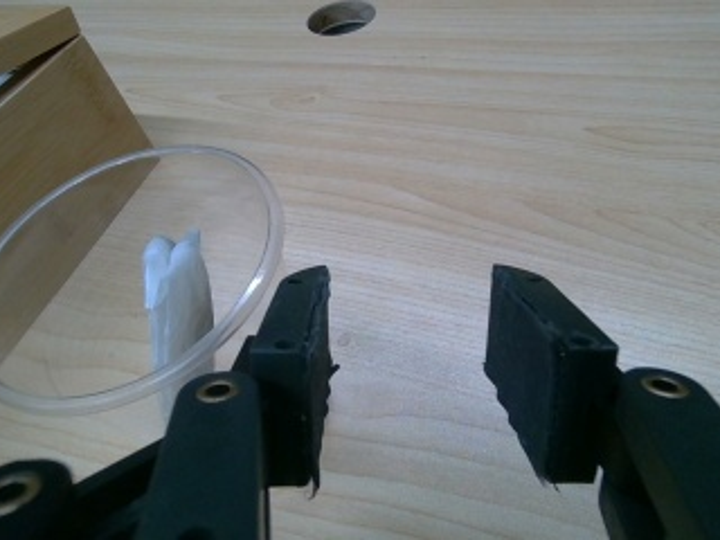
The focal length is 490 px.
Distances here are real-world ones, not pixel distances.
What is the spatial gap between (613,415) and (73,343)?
0.21m

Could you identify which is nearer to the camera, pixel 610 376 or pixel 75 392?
pixel 610 376

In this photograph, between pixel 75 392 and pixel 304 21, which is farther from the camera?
pixel 304 21

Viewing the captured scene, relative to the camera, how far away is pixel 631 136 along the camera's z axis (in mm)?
233

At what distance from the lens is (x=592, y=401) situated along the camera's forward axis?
7.3cm

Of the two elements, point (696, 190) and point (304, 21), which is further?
point (304, 21)

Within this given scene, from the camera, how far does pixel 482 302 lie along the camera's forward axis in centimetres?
19.3

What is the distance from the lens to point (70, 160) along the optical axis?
22.9 centimetres

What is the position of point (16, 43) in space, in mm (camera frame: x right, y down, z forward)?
(-143, -94, 204)

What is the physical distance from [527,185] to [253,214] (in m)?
0.13

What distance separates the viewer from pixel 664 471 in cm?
5.4

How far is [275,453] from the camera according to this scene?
0.08 m

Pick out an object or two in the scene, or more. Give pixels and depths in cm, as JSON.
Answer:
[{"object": "white tea bag", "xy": [174, 298], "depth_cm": 11.9}, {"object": "cup", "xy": [122, 289], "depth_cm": 22.5}]

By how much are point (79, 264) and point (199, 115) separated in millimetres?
117

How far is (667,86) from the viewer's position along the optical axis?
249mm

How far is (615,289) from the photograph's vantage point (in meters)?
0.19

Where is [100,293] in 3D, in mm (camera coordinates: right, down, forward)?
(-120, 11, 226)

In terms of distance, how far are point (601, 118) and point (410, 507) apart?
8.11 inches
